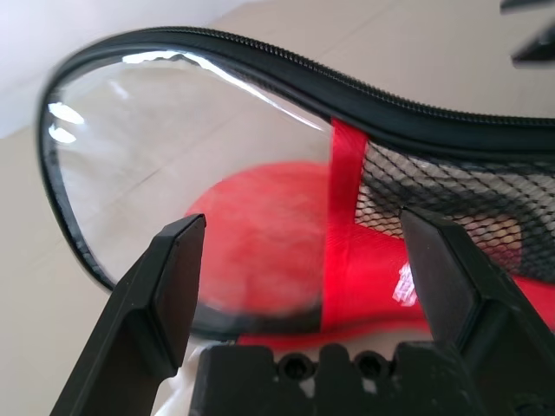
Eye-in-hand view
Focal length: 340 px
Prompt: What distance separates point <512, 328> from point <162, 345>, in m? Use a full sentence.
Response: Going straight from point <512, 328> to point <162, 345> covers 0.076 m.

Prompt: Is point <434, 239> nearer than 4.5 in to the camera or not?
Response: yes

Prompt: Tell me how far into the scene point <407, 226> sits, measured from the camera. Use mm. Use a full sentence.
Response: Along the camera's viewing axis, point <407, 226> is 112 mm out.

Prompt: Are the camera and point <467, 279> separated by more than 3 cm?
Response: yes

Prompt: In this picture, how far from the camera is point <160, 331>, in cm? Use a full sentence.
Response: Point <160, 331> is at a depth of 8.0 cm.

